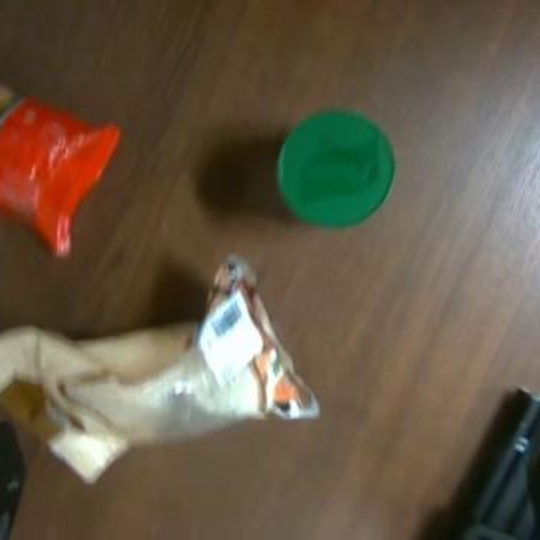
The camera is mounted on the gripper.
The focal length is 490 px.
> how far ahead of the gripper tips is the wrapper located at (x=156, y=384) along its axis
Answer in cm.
16.9cm
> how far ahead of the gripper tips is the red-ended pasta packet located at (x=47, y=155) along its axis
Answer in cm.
25.8cm
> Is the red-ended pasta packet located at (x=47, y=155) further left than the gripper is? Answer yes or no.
yes
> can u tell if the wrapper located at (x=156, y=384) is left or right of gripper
left
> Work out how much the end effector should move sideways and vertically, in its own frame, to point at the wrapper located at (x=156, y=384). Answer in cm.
left 7.7cm and down 11.7cm
